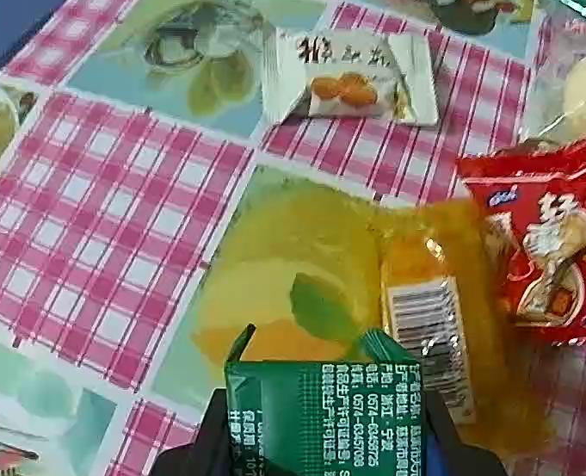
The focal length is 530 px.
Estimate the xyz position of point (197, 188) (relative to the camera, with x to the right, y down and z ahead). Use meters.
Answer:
(-0.045, -0.023, 0.244)

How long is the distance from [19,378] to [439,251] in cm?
18.0

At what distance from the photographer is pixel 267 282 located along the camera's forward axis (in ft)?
0.738

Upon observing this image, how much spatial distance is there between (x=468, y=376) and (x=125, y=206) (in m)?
0.167

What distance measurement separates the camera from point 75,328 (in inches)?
8.34

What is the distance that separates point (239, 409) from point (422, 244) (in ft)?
0.367

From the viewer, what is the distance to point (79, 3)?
30.5 cm

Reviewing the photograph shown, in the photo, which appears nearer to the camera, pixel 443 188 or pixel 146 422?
pixel 146 422

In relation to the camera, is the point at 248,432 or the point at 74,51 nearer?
the point at 248,432

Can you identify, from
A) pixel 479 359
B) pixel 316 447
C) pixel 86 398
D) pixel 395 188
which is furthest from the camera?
pixel 395 188

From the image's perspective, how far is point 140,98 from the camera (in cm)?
26.6

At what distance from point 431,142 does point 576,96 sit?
0.082m

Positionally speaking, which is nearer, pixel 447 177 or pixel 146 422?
pixel 146 422

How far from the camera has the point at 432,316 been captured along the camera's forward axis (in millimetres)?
181

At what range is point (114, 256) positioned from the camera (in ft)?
0.747

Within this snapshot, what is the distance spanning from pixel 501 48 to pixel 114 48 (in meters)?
0.231

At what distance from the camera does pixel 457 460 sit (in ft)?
0.278

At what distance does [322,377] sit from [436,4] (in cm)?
28.2

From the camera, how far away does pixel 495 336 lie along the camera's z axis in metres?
0.178

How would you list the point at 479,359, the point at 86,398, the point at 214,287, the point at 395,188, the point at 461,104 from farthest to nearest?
the point at 461,104, the point at 395,188, the point at 214,287, the point at 86,398, the point at 479,359

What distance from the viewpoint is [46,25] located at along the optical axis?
29.6 cm

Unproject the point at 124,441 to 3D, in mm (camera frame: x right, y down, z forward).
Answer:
(-68, 79, 192)

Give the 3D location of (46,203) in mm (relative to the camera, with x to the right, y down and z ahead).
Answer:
(-121, -18, 240)
